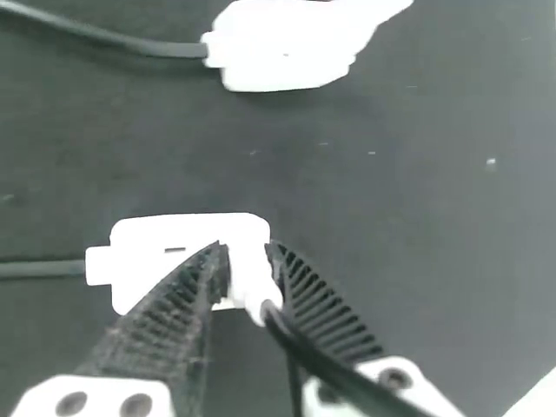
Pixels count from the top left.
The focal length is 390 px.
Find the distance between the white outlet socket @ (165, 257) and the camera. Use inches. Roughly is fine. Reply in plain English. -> The white outlet socket @ (165, 257) is at a depth of 5 in.
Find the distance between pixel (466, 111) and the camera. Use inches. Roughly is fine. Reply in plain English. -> Pixel (466, 111) is at a depth of 10 in.
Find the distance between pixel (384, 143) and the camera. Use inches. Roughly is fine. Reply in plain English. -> Pixel (384, 143) is at a depth of 8 in.
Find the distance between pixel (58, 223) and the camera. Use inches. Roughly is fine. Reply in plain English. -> Pixel (58, 223) is at a depth of 6 in.
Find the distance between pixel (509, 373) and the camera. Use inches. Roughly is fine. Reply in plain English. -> Pixel (509, 373) is at a depth of 11 in.
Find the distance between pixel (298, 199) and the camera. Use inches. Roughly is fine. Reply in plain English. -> Pixel (298, 199) is at a depth of 7 in.
